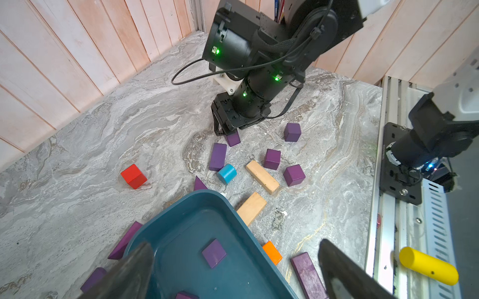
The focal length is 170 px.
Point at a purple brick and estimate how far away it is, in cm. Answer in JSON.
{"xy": [213, 252], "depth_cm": 26.7}
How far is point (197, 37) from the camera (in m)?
0.654
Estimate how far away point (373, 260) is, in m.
0.281
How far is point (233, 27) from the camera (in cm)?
19.1
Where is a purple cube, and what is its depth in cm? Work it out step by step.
Pixel: (295, 176)
Opposite edges: (285, 179), (302, 171)
Size in pixels = sqrt((302 - 285)**2 + (179 - 171)**2) = 19 px
Physical size ~ 3.7 cm
Distance = focal length * physical size / size in pixels = 170 * 3.7 / 19 = 33.1 cm
